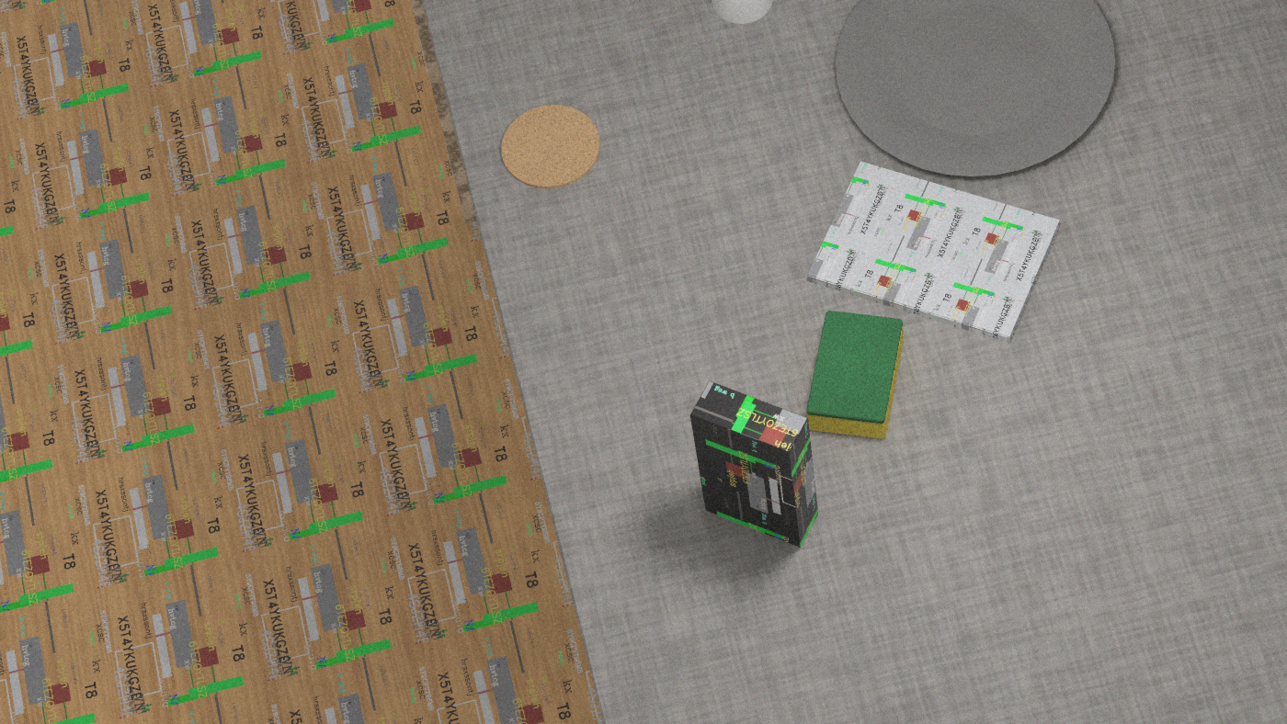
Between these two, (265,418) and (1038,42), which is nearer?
(1038,42)

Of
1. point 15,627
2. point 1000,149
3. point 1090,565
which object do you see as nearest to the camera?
point 1090,565

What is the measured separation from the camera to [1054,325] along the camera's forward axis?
10.782ft

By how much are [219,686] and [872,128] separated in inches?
43.39

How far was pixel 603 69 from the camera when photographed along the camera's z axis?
137.14 inches

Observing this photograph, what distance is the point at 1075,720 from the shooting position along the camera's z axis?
3.081 metres

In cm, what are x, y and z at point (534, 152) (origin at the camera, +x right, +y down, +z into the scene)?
(-10.4, -20.0, 343.5)

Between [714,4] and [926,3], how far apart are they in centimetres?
20.5

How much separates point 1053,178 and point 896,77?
18.8 cm

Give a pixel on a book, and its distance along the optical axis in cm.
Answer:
(934, 251), 332.8 cm

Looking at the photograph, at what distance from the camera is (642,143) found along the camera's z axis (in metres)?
3.434

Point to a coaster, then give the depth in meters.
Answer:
[551, 146], 3.437 meters

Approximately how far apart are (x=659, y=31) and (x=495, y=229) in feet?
0.888

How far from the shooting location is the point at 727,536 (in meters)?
3.205

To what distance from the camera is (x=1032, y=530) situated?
125.18 inches

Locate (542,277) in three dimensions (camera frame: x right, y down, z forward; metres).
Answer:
(-0.094, -0.080, 3.366)

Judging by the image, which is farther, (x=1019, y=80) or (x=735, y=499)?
(x=1019, y=80)

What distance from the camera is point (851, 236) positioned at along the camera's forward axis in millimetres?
3345

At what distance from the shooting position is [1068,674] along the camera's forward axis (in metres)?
3.104
